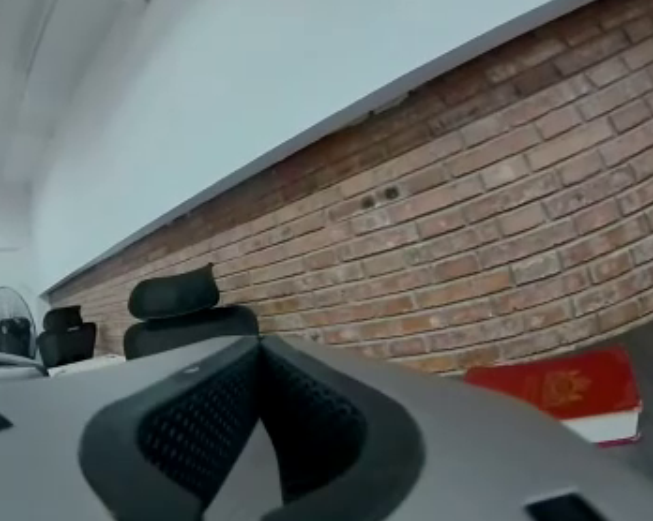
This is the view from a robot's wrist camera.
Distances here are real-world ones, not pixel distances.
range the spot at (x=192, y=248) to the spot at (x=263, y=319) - 19.2 in
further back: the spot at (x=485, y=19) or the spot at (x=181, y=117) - The spot at (x=181, y=117)
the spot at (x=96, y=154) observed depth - 54.6 in
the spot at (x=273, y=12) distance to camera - 27.5 in
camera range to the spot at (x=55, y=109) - 67.4 in
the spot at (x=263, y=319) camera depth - 41.4 in
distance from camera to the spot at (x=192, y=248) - 47.4 in
